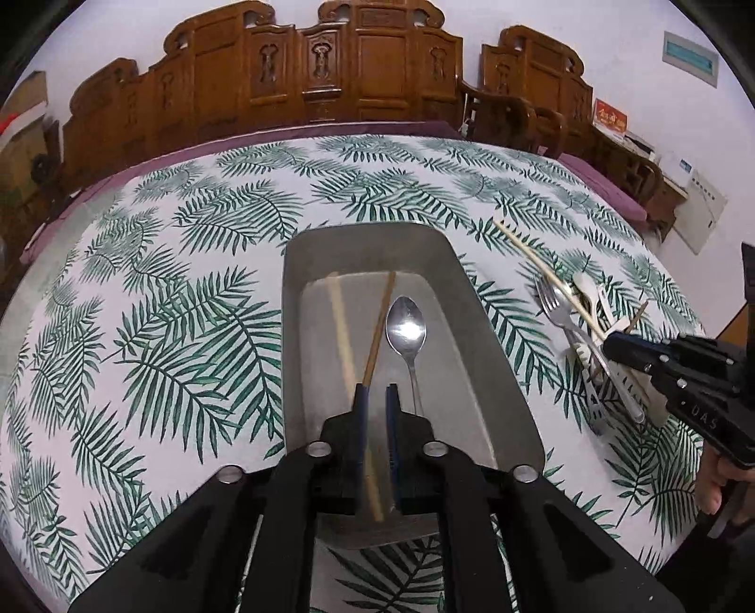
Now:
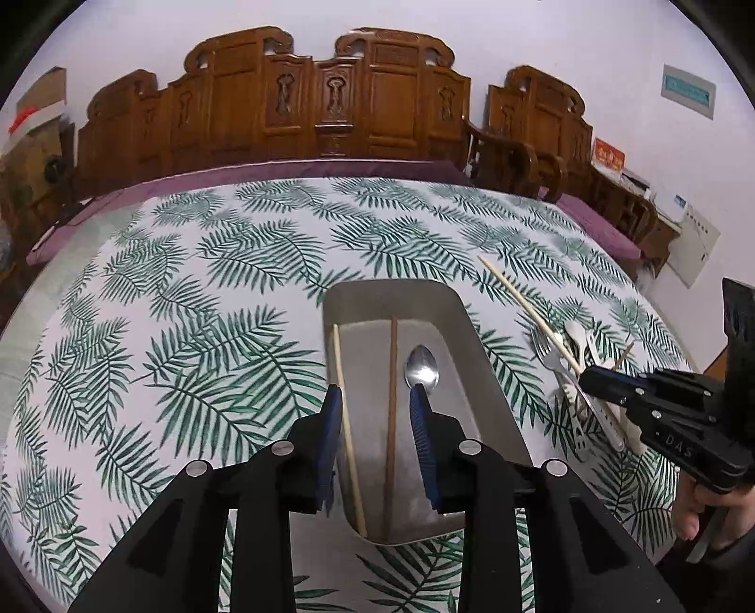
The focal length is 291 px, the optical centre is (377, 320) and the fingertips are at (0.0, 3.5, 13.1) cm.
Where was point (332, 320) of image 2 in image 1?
[302, 272]
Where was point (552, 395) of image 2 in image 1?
[562, 356]
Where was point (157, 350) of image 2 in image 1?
[127, 324]
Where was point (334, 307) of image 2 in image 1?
[303, 257]
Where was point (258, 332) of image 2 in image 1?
[226, 295]
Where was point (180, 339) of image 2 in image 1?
[148, 311]
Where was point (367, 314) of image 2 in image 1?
[342, 264]
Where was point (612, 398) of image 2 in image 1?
[636, 365]
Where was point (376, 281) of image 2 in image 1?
[351, 226]
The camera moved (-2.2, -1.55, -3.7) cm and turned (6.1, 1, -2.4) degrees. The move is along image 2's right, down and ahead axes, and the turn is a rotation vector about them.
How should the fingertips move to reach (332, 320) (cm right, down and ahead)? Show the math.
In image 1: (302, 272)
Lens distortion: small
Without the rotation = (302, 272) rotated by (-6.1, -1, 2.4) degrees = (299, 300)
Disparity in x = 299 − 332 = -33 px
Pixels from centre = 299 − 377 = -78 px
Depth = (focal length × move right − pixels from centre × move ahead) ÷ disparity = (291 × (-2.2) − (-78) × (-3.7)) ÷ (-33) = (-640.2 − 288.6) ÷ (-33) = -928.8 ÷ (-33) = 28.1 cm
Right of the camera = (x − centre x) × depth ÷ focal length = (332 − 377) × 28.1 ÷ 291 = -4.3 cm
Down from the camera = (y − centre y) × depth ÷ focal length = (320 − 320) × 28.1 ÷ 291 = 0.0 cm
From the fingertips = (right, down, depth) − fingertips = (-4.3, 0.0, 28.1) − (0.0, 3.5, 13.1) = (-4.3, -3.5, 15.0) cm
Between the fingers? no
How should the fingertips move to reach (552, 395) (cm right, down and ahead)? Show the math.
In image 1: (562, 356)
Lens distortion: too large to triangulate
Depth by eye ≈ 25.3 cm
Right of the camera ≈ 18.0 cm
Down from the camera ≈ 7.7 cm
From the fingertips = (right, down, depth) − fingertips = (18.0, 7.7, 25.3) − (0.0, 3.5, 13.1) = (18.0, 4.2, 12.2) cm
Between the fingers? no
